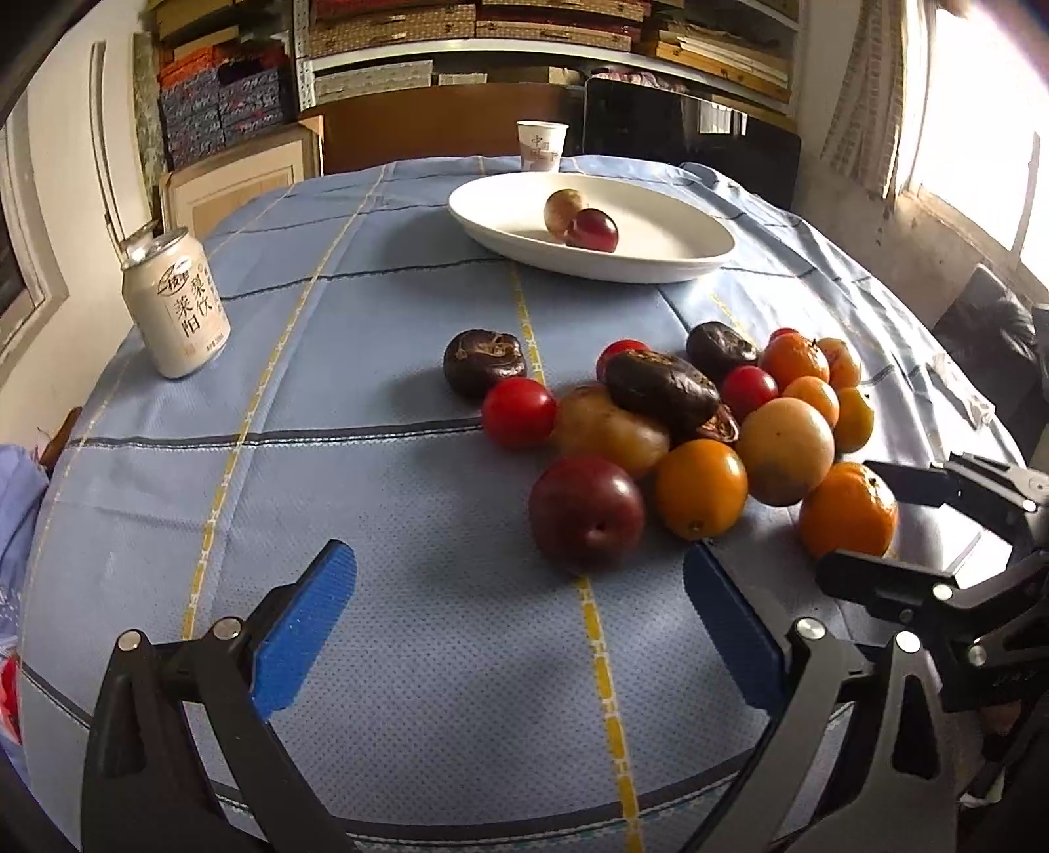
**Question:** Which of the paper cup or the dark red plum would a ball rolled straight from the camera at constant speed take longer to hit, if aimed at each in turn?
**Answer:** The paper cup

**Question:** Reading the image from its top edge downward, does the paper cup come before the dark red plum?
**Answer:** Yes

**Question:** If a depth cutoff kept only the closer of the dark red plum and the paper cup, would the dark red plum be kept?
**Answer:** Yes

